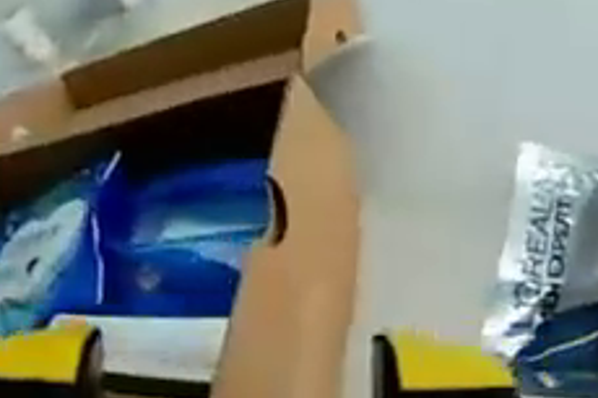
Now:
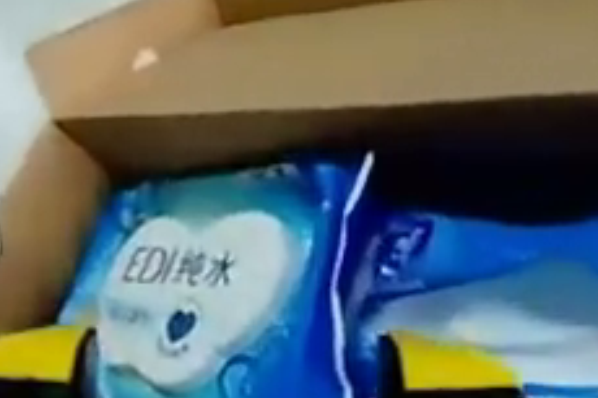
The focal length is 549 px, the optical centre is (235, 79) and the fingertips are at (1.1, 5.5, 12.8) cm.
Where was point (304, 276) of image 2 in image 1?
[89, 220]
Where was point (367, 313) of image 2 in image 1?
[126, 234]
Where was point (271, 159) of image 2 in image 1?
[77, 169]
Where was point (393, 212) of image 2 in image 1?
[137, 182]
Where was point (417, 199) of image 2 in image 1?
[149, 173]
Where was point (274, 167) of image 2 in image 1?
[79, 173]
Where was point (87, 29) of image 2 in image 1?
out of view
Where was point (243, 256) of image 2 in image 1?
[64, 222]
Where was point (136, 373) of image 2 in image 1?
[10, 301]
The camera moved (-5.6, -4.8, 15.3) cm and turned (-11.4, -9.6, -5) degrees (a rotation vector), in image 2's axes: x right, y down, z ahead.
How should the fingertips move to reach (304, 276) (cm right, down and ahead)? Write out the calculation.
Same point in image 1: (89, 220)
Lens distortion: small
With the camera's turn undone = (89, 220) rotated by (11.4, 9.6, 5) degrees = (181, 97)
Parallax in y = 97 − 276 = -179 px
Pixels from centre = 97 − 79 = 18 px
Depth = (focal length × move down − pixels from centre × move ahead) / parallax = (549 × (-4.8) − 18 × 15.3) / (-179) = (-2635.2 − 275.4) / (-179) = -2910.6 / (-179) = 16.3 cm
Right of the camera ≈ 2.1 cm
Down from the camera ≈ 6.1 cm
Offset = (right, down, depth) − fingertips = (2.1, 6.1, 16.3) − (1.1, 5.5, 12.8) = (1.0, 0.6, 3.5) cm
Between the fingers? no
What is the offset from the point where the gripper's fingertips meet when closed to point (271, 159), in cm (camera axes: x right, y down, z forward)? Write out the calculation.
Same point in image 1: (77, 169)
Lens distortion: small
With the camera's turn undone = (77, 169) rotated by (11.4, 9.6, 5) degrees = (172, 48)
Parallax in y = 48 − 159 = -111 px
Pixels from centre = 48 − 79 = -31 px
Depth = (focal length × move down − pixels from centre × move ahead) / parallax = (549 × (-4.8) − (-31) × 15.3) / (-111) = (-2635.2 − (-474.3)) / (-111) = -2160.9 / (-111) = 19.5 cm
Right of the camera = (x − centre x) × depth / focal length = (271 − 235) × 19.5 / 549 = 1.3 cm
Down from the camera = (y − centre y) × depth / focal length = (159 − 79) × 19.5 / 549 = 2.8 cm
Offset = (right, down, depth) − fingertips = (1.3, 2.8, 19.5) − (1.1, 5.5, 12.8) = (0.2, -2.7, 6.7) cm
Between the fingers? no
